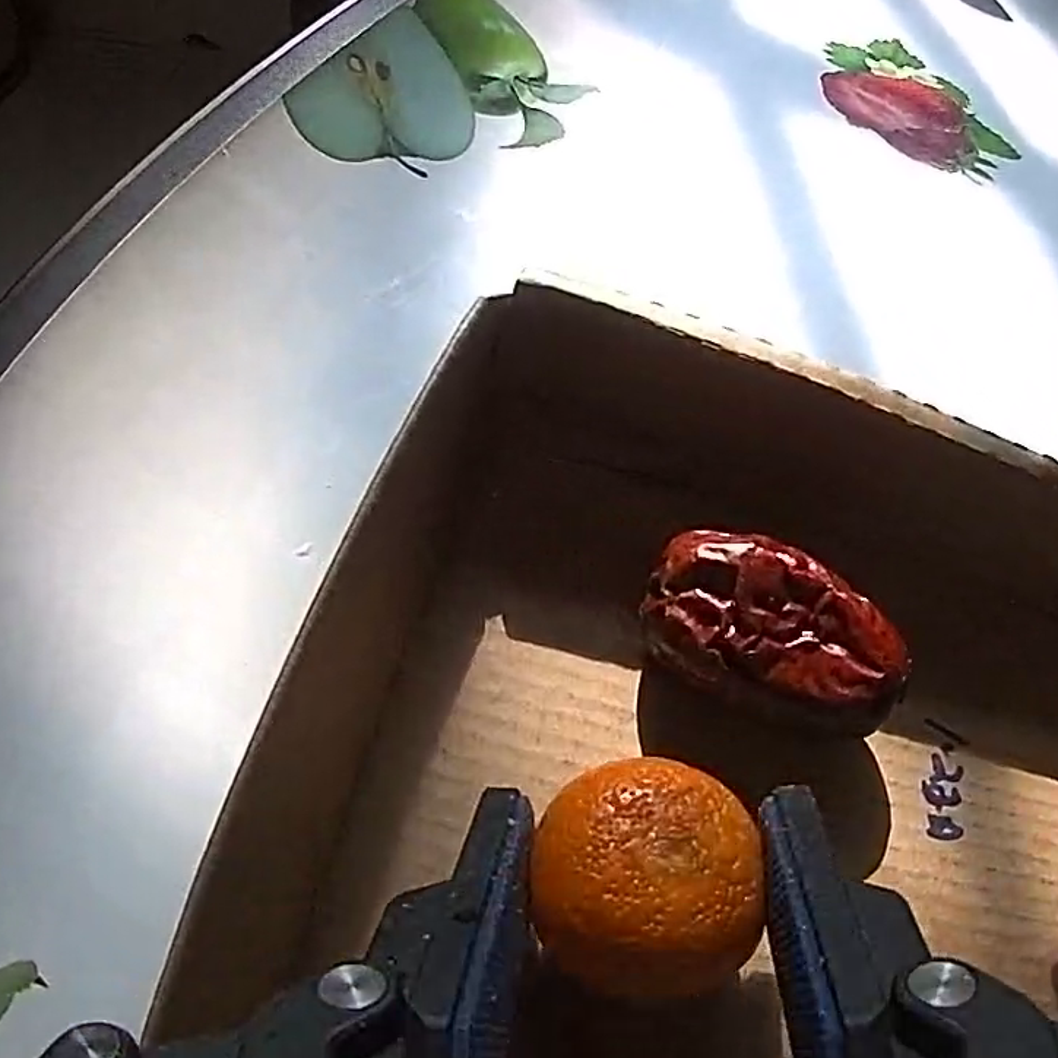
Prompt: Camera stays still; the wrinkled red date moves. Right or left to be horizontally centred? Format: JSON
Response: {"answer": "left"}

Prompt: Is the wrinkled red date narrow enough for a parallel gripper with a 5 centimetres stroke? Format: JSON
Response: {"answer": true}

